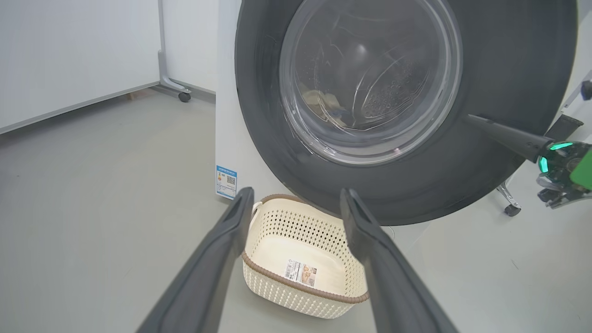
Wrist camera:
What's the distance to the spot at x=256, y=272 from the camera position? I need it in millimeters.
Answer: approximately 410 millimeters
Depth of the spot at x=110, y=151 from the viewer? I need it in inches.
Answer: approximately 31.7 inches
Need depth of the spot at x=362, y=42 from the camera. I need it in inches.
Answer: approximately 16.2 inches
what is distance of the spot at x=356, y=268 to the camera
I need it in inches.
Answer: approximately 20.0 inches
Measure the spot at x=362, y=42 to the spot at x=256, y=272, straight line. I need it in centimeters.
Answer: approximately 46.6 centimeters
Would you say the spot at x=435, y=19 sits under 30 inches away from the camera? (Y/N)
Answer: Y
